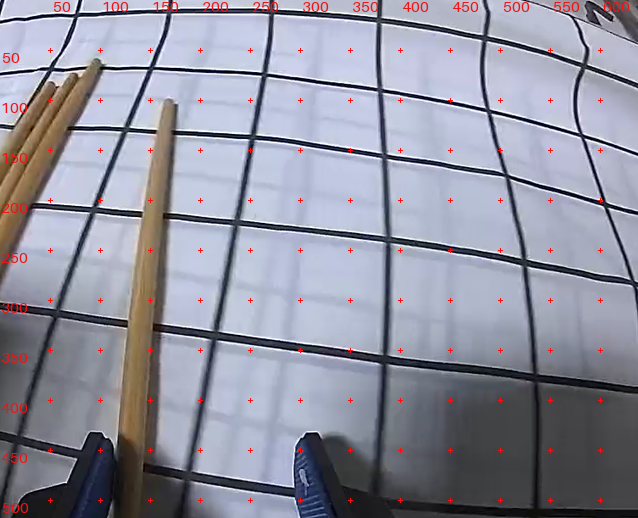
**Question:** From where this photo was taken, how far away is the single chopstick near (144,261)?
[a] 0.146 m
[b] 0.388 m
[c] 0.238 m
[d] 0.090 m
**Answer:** a

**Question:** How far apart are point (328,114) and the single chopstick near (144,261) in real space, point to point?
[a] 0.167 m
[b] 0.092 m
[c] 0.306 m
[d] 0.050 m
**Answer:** b

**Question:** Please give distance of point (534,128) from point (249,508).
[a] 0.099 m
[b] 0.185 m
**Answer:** b

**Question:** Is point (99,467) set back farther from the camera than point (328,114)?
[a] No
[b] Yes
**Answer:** a

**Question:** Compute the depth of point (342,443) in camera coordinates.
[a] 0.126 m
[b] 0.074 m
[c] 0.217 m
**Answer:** a

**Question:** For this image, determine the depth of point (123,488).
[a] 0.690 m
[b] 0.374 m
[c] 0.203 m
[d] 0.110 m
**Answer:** d

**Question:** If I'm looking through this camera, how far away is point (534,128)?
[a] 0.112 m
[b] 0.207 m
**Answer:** b

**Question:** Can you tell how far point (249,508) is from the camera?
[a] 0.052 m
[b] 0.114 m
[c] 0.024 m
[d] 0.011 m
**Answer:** b

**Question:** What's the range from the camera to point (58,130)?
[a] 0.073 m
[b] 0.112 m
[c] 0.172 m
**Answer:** c

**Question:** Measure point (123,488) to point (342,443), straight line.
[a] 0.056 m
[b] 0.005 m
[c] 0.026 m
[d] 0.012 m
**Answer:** a

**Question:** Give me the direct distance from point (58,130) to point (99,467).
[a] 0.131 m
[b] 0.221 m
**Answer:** a

